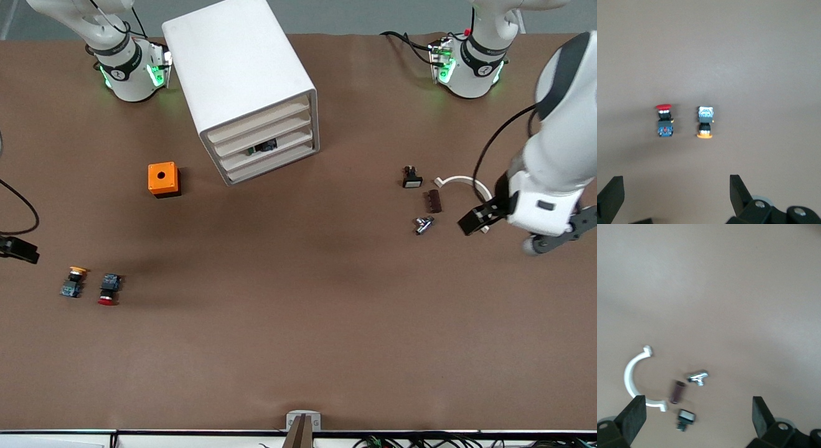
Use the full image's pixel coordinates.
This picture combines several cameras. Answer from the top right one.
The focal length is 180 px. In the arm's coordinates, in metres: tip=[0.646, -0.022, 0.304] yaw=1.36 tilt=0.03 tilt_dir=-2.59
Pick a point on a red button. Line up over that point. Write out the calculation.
Red button: pixel (663, 122)
Where the gripper would land: (685, 124)
Offset right in the picture ≈ -0.052 m
Offset up in the picture ≈ 0.010 m
Picture right, in the arm's axes = (cos(yaw), sin(yaw)) = (cos(1.36), sin(1.36)) = (0.209, 0.978)
Picture up, in the arm's axes = (-sin(yaw), cos(yaw)) = (-0.978, 0.209)
Move = offset right · picture right + offset up · picture up = -0.052 · (0.209, 0.978) + 0.010 · (-0.978, 0.209) = (-0.021, -0.049) m
Target = tip + move = (0.646, -0.022) + (-0.021, -0.049) = (0.625, -0.071) m
Distance to move = √((-0.021)² + (-0.049)²) = 0.053 m
Lined up to begin with (within 0.02 m)? 0.053 ≥ 0.02, so no
